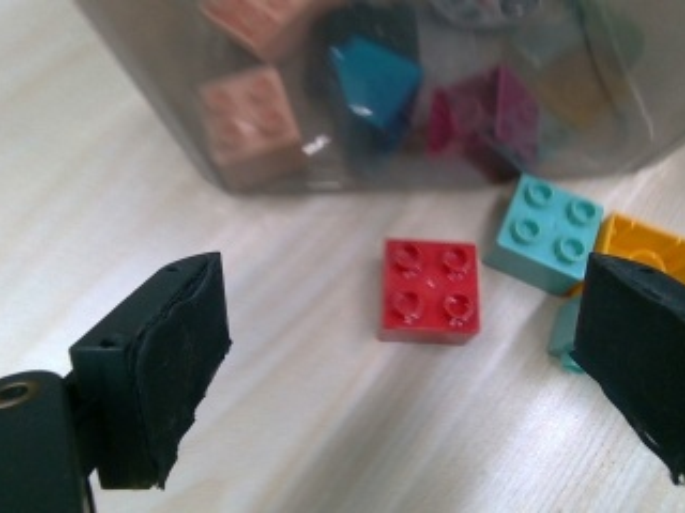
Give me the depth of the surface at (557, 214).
16.4 centimeters, roughly.
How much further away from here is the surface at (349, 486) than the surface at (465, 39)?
About 3.9 centimeters.
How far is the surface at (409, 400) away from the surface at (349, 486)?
Estimated: 3.3 centimeters.
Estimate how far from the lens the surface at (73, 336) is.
Looks like 16.7 centimeters.
